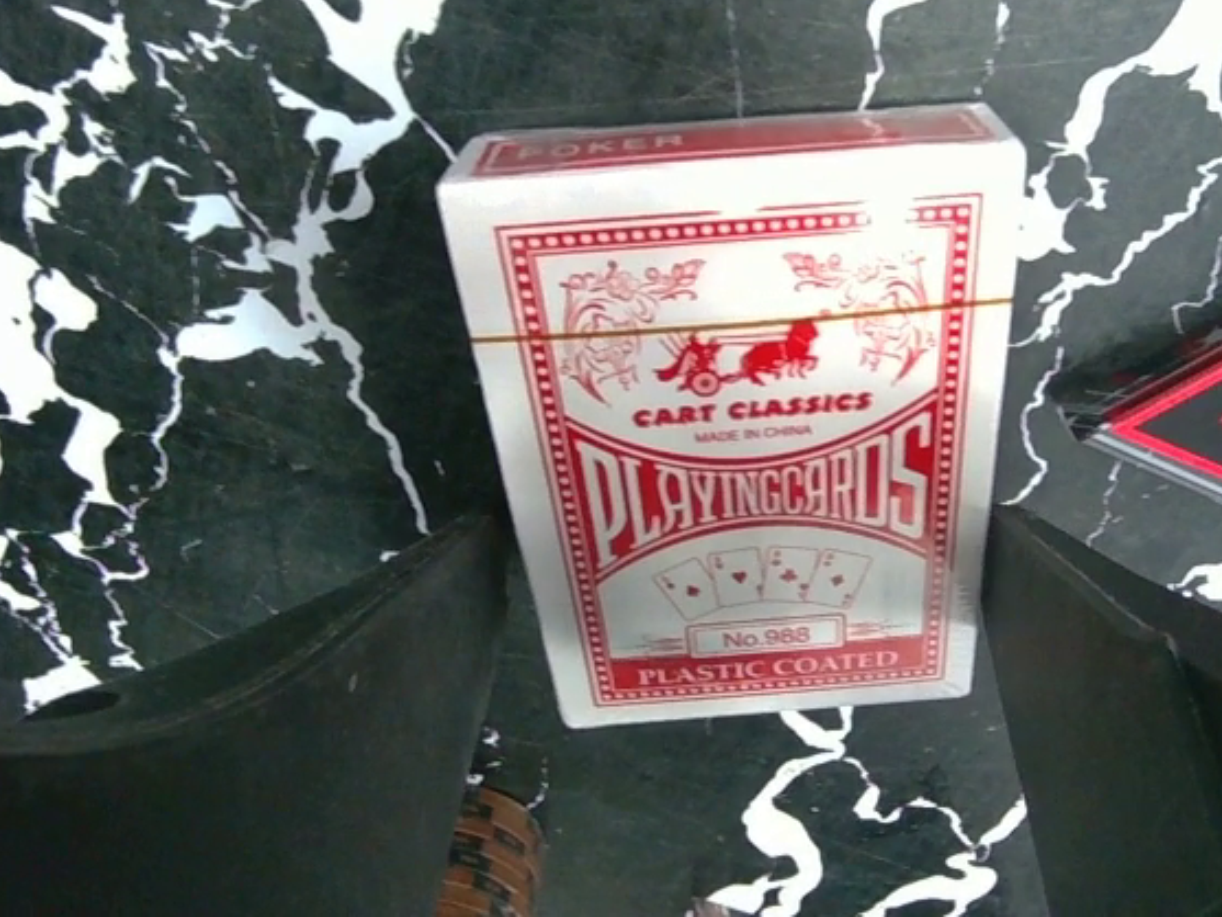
How wide must the gripper open to fit around the red card deck at x=736, y=279? [centimetres] -> The red card deck at x=736, y=279 is approximately 6.4 cm in width.
Say the depth of the red card deck at x=736, y=279. [centimetres] -> The red card deck at x=736, y=279 sits 11.0 cm from the camera.
